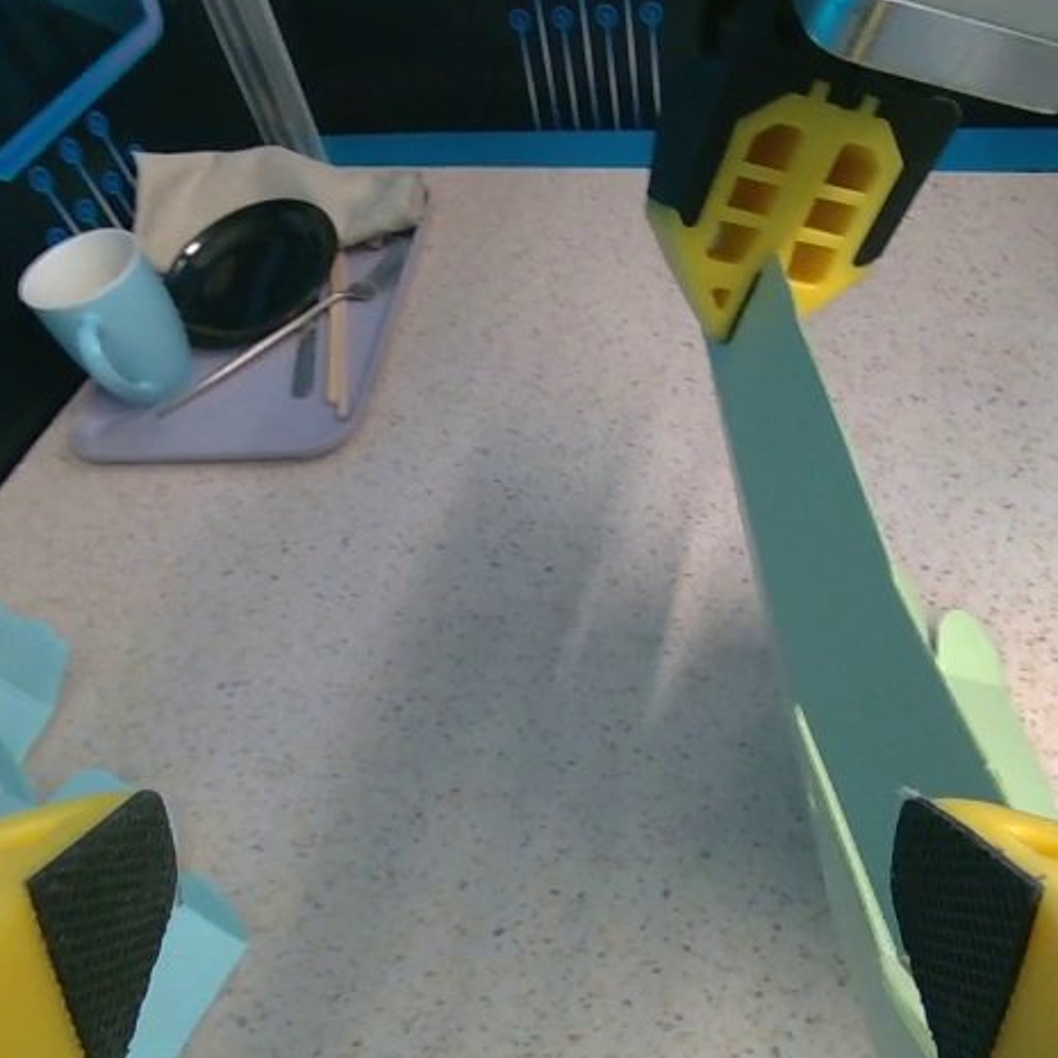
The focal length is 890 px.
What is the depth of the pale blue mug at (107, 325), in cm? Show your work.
Actual size: about 8.1 cm
Endpoints: (71, 357), (160, 279)
Size in the image = sqrt((160 - 71)^2 + (357 - 279)^2) = 118 px
Distance from the camera = focal length * actual size / size in the image = 890 * 8.1 / 118 = 61.1 cm
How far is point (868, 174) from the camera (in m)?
0.194
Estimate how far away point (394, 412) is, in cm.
59.5
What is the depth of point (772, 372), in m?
0.193
